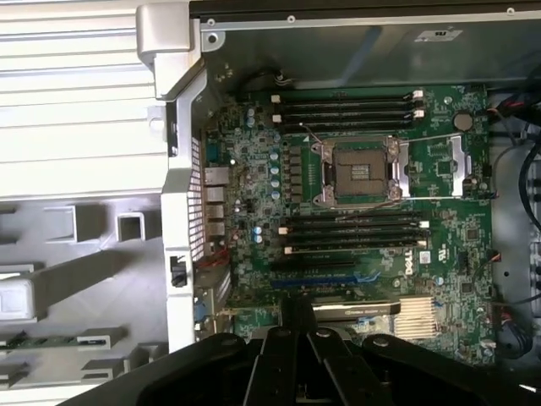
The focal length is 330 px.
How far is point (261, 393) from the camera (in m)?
0.073
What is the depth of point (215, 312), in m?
0.258
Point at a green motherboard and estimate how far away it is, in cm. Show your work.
Position in the image: (353, 206)
Opposite edges: (213, 232), (490, 223)
Span in pixels = √((490 - 213)² + (232 - 223)²) = 277 px
Actual span ≈ 30.1 cm
Depth = focal length × actual span / span in pixels = 330 × 30.1 / 277 = 35.9 cm
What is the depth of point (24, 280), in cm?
23.4
